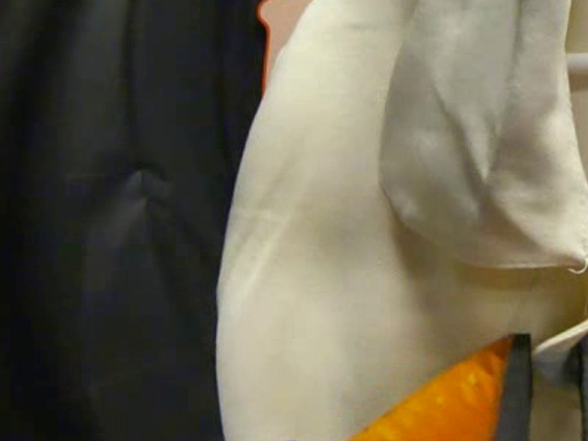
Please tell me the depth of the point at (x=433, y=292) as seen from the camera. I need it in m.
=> 0.150 m
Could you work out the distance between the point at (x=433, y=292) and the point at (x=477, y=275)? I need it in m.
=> 0.017 m
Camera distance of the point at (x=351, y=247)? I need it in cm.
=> 16.3 cm
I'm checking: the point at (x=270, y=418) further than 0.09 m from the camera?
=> Yes
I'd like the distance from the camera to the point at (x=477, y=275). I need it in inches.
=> 5.5 in
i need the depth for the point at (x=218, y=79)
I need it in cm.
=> 81.1 cm
